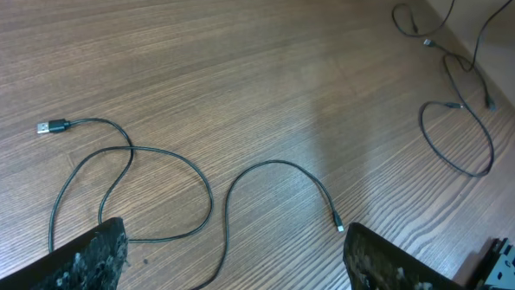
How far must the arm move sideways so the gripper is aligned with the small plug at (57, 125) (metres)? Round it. For the small plug at (57, 125): 0.21 m left.
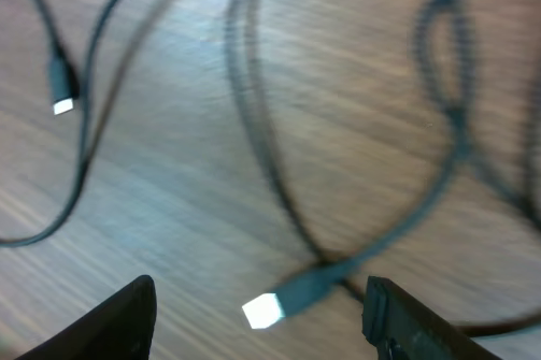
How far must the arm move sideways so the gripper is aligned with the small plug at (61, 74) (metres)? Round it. For the small plug at (61, 74): 0.11 m left.
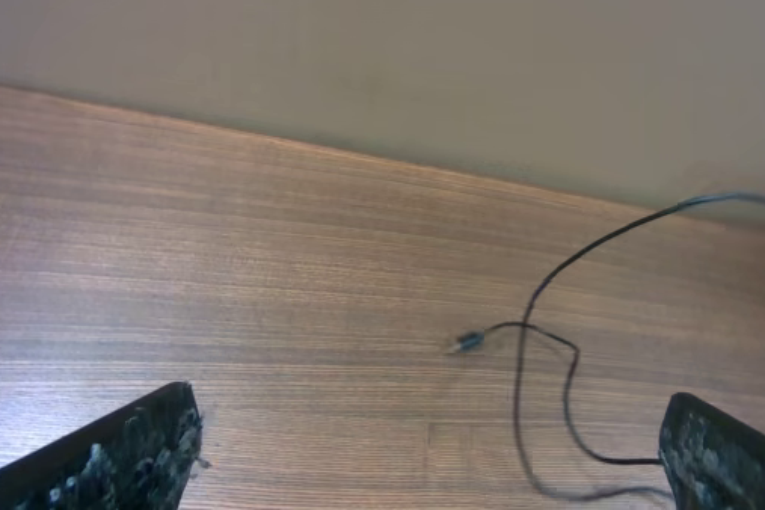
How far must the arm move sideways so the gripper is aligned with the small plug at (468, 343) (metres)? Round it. For the small plug at (468, 343): 0.03 m right.
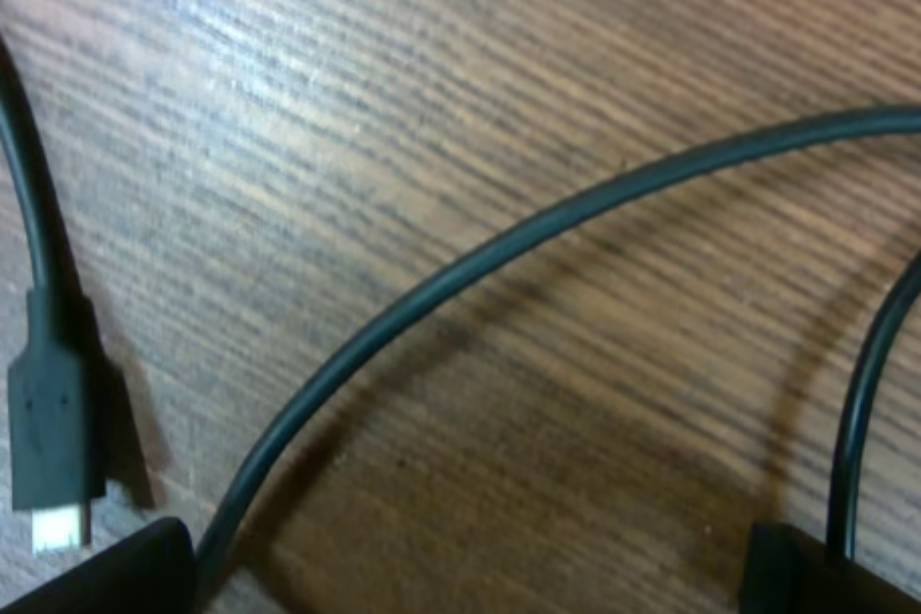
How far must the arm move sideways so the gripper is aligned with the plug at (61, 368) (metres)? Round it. For the plug at (61, 368): 0.06 m left.
